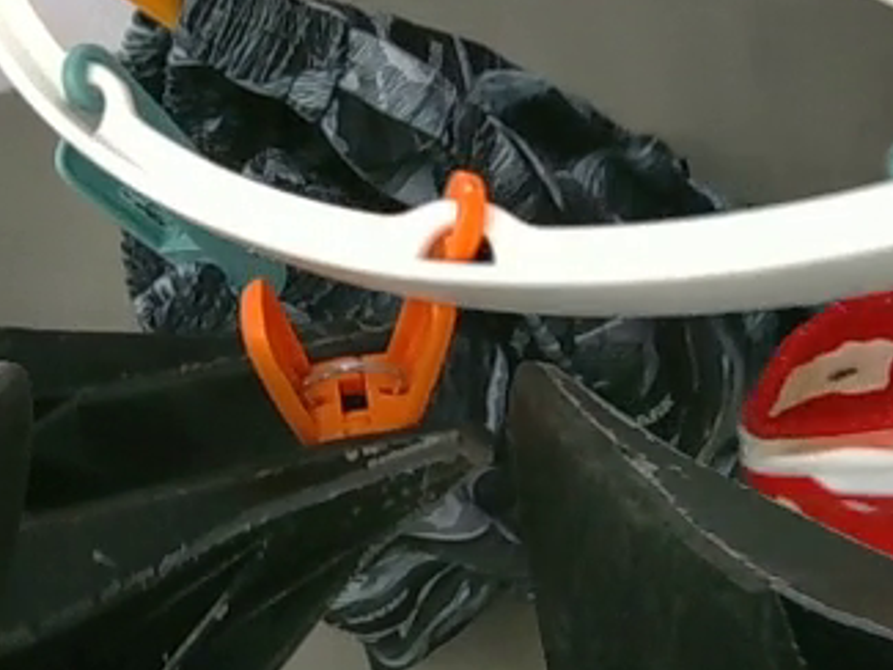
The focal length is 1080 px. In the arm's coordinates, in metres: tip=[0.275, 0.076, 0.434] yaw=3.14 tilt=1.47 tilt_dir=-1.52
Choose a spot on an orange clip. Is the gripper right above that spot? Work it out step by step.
Orange clip: at (366, 391)
Where the gripper would land: (395, 475)
Offset right in the picture ≈ -0.004 m
Offset up in the picture ≈ 0.016 m
Picture right, in the arm's axes = (cos(yaw), sin(yaw)) = (cos(3.14), sin(3.14)) = (-1.000, 0.002)
Picture up, in the arm's axes = (-sin(yaw), cos(yaw)) = (-0.002, -1.000)
Move = offset right × picture right + offset up × picture up = -0.004 × (-1.000, 0.002) + 0.016 × (-0.002, -1.000) = (0.004, -0.016) m
Goal = tip + move = (0.275, 0.076) + (0.004, -0.016) = (0.279, 0.060) m
Length of the move = √(0.004² + (-0.016)²) = 0.016 m
Lined up (within 0.02 m)? 0.016 < 0.02, so yes
